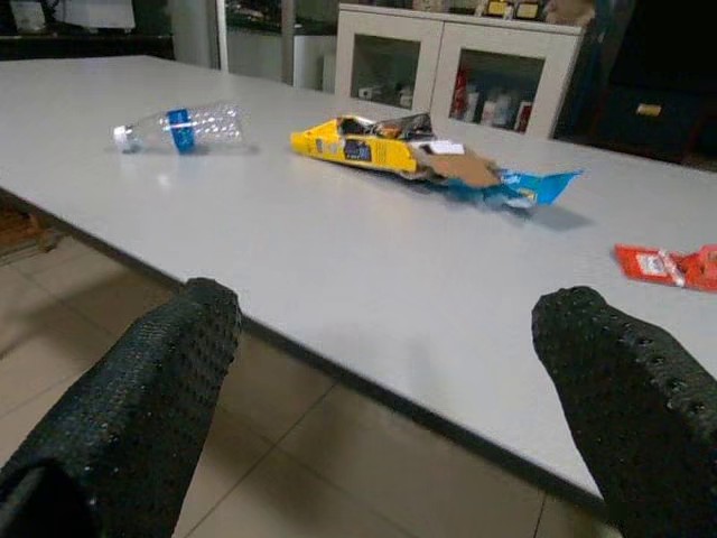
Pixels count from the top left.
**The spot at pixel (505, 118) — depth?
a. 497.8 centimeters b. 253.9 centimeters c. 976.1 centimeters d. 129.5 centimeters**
d

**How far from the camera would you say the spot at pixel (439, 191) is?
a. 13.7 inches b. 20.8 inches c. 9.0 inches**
b

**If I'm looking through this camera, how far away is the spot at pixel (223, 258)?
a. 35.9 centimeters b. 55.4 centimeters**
a

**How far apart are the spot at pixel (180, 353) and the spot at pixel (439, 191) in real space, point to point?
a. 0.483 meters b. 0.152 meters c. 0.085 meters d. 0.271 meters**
a

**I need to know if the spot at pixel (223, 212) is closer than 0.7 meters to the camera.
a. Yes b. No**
a

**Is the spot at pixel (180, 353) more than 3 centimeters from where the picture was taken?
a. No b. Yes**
b

